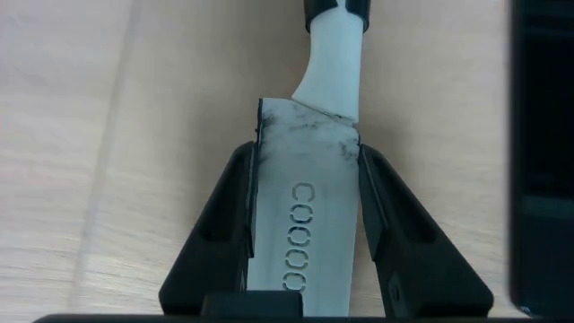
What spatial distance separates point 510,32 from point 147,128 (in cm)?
19.4

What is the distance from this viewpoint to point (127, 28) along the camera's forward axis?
0.522 feet

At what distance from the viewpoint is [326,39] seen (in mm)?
134

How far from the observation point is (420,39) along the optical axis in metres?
0.153

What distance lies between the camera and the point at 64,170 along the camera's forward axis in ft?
0.472

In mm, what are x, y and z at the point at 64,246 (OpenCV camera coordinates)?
(-104, 41, 137)

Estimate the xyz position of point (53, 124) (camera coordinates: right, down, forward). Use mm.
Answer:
(-119, -18, 149)

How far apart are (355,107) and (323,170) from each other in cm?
3.4

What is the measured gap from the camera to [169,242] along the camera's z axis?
0.448ft

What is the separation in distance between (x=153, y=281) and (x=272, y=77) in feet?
0.372

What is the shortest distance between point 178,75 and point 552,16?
196 millimetres

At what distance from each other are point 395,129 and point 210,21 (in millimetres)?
113

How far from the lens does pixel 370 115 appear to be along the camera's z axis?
146 mm

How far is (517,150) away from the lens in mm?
141

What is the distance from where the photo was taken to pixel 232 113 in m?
0.148

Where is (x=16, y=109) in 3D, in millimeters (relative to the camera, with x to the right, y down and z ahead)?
(-140, -27, 151)

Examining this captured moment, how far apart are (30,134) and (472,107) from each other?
8.78 inches

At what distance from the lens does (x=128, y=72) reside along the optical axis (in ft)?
0.506
